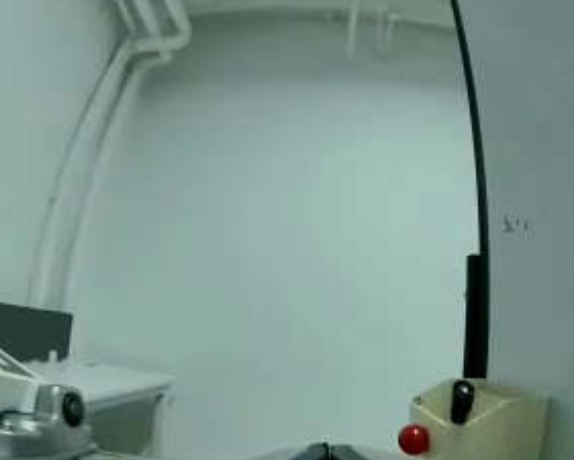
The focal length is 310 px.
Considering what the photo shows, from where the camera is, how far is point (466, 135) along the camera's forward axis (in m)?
1.861

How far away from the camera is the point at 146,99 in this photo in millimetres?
2273

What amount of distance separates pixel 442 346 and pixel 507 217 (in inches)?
54.39

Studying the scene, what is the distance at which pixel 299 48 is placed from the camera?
2284 mm

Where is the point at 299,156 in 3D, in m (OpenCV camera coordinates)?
(0.071, -0.456, 1.920)

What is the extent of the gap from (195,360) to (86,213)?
1.082 meters

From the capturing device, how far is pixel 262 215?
5.919 ft

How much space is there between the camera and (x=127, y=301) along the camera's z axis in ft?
5.664

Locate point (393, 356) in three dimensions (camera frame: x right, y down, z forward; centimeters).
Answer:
(54.8, 65.0, 144.0)

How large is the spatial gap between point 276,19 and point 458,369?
9.548 feet

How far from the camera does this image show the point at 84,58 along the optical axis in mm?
1683

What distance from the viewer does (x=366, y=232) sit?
169.9cm

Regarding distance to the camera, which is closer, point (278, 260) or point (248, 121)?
point (278, 260)

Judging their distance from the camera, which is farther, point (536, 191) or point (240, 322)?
point (240, 322)

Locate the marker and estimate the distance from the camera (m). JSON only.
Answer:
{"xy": [462, 403], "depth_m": 0.187}

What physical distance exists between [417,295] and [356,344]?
1.413ft

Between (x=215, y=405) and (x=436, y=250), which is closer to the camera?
(x=215, y=405)

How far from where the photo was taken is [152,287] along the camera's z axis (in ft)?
5.699
